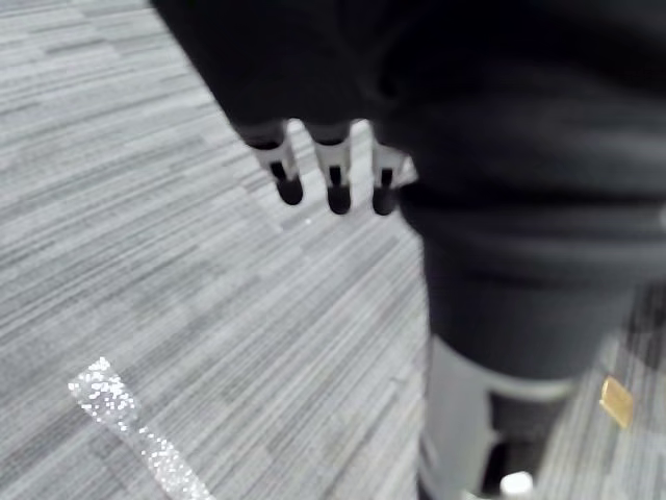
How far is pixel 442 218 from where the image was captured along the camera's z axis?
66mm

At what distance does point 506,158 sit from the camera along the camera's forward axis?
2.21 inches

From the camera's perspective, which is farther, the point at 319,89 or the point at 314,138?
the point at 314,138

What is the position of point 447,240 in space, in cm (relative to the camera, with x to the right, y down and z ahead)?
(2.3, -0.4, 6.7)

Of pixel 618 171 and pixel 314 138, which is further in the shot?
pixel 314 138

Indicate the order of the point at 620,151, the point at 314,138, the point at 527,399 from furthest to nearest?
the point at 314,138 → the point at 527,399 → the point at 620,151

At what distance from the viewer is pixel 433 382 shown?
85 mm

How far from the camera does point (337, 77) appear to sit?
0.072 m

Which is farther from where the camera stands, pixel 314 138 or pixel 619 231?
pixel 314 138

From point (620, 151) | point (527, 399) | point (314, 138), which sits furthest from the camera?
point (314, 138)

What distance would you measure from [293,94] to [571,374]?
97mm

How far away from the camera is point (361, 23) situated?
5.6cm

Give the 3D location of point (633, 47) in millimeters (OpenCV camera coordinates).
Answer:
(42, -30, 44)

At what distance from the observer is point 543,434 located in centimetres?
8.1

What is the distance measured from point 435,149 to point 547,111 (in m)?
0.019

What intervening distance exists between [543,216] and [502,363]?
33 millimetres

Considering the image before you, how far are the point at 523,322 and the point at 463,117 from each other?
0.043 m

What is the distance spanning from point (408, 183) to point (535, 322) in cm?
4.1

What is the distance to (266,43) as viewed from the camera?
0.220 ft

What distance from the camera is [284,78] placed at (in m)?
0.075

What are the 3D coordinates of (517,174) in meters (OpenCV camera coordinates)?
(0.032, -0.015, 0.057)

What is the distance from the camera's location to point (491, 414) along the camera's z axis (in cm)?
7.4
